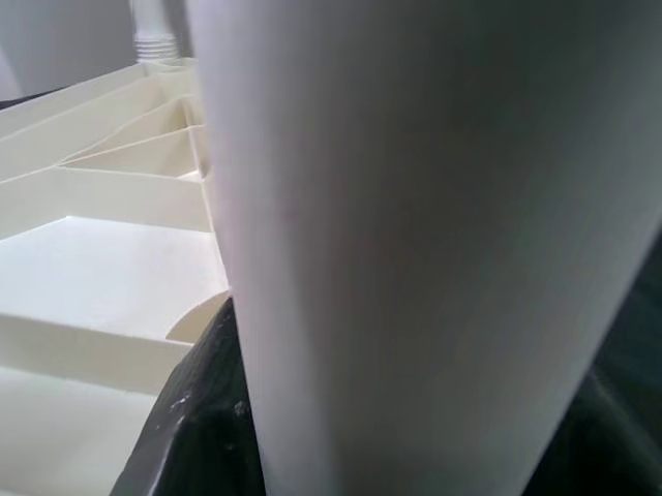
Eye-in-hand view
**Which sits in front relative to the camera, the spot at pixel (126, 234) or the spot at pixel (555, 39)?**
The spot at pixel (555, 39) is closest.

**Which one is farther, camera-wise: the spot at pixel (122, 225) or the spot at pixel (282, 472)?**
The farther one is the spot at pixel (122, 225).

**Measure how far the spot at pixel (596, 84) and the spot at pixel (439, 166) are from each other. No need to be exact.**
It comes to 2 centimeters.

